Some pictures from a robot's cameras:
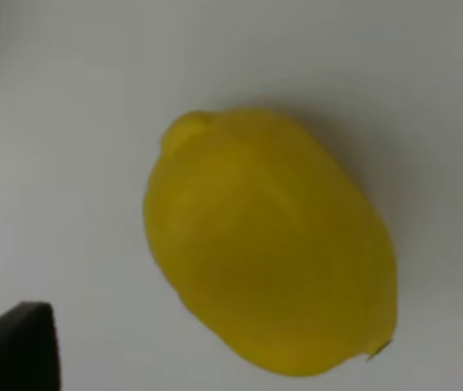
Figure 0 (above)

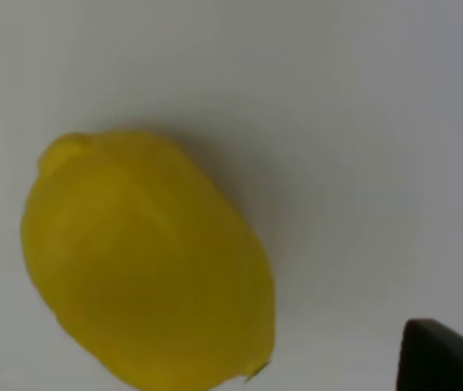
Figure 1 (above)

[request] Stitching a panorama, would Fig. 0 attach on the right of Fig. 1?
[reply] no
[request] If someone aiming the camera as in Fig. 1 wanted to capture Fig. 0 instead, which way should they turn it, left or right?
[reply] left
